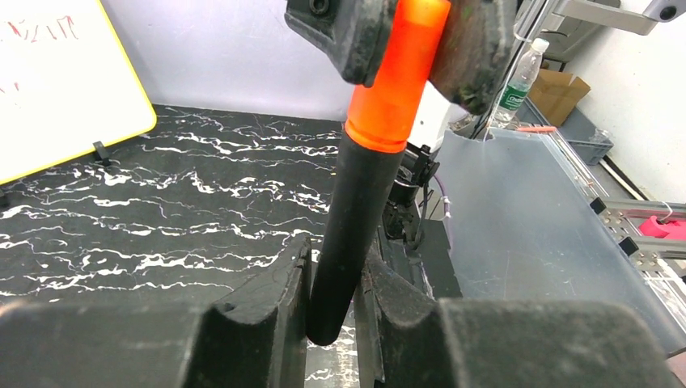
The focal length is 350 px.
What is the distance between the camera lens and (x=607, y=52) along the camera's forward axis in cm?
242.3

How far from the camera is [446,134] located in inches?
34.08

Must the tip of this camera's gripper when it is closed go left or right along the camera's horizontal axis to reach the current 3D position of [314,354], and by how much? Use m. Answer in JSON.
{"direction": "left", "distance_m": 0.027}

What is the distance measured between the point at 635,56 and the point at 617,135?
1.663ft

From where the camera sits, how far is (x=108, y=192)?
0.568 meters

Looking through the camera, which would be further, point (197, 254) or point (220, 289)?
point (197, 254)

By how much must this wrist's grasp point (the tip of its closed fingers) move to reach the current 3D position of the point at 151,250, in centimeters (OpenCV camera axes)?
(-26.9, 6.1, 36.1)

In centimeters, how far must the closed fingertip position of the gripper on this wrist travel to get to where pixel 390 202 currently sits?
50.3

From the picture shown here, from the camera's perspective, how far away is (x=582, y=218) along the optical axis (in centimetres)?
73.7

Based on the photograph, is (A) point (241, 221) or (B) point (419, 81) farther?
(A) point (241, 221)

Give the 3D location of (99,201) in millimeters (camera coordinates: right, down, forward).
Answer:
(-378, 7, 553)

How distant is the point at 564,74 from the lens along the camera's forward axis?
8.314 feet

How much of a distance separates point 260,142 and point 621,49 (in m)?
2.772

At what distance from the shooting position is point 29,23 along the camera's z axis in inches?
20.93

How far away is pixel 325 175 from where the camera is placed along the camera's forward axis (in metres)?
0.689

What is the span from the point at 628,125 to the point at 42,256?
296.9 cm

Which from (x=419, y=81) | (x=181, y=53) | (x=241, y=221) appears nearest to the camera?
(x=419, y=81)

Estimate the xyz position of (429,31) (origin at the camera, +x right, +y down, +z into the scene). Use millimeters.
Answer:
(19, -34, 70)

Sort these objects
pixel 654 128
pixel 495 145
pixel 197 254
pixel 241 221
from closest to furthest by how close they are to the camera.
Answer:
pixel 197 254, pixel 241 221, pixel 495 145, pixel 654 128

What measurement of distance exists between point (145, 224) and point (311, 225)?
261 mm

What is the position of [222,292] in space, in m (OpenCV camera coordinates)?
(-0.159, 0.132, 0.486)

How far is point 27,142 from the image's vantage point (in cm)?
54.0

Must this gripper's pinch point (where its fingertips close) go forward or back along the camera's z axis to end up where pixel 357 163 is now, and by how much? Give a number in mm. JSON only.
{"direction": "back", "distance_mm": 64}

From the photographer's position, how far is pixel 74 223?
1.703 ft

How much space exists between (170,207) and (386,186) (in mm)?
559

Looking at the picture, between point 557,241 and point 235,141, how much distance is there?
0.669 metres

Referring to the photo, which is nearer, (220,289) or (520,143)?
(220,289)
